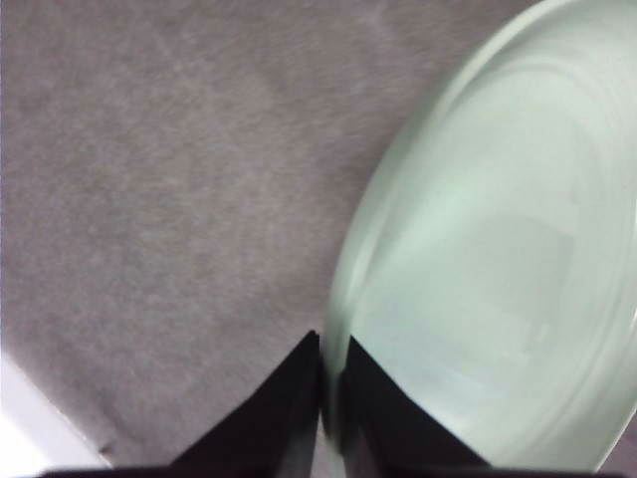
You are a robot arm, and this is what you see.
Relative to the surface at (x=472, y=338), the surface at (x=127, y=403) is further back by 2.6 inches.
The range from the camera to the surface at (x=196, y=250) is 8.7 inches.
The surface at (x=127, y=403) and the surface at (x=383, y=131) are 7.4 inches apart.
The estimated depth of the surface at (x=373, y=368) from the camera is 4.0 inches.
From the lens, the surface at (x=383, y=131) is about 9.1 inches away.
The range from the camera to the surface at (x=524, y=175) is 5.9 inches.
